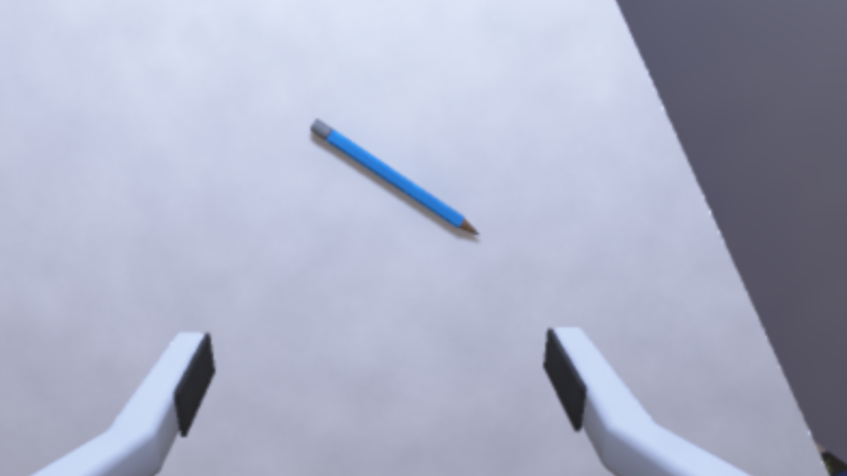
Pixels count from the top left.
The gripper tips — how far from the pencil? 18.6 cm
What is the projected distance from the fingertips to point <61, 188> along the approach direction? 19.0 cm
What distance is point <82, 169> from the robot's fingertips? 26.9 cm
For alignment with point <61, 188>, would you move the gripper left or right? left
